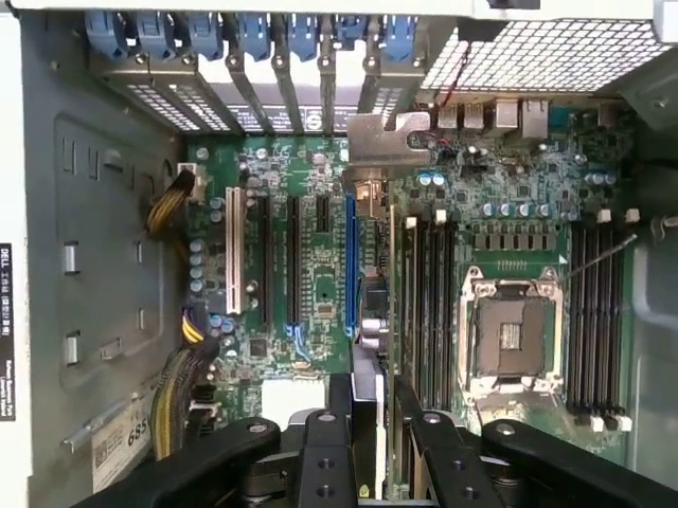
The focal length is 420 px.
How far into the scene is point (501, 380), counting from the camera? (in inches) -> about 11.8 in
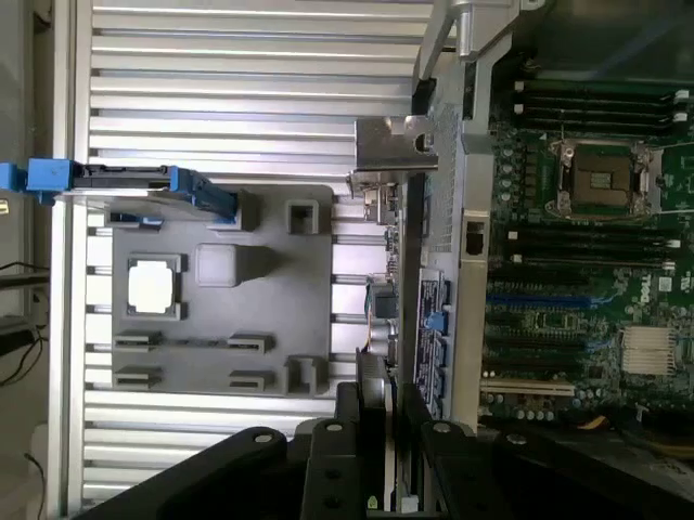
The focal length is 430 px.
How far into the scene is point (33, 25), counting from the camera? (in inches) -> about 51.9 in
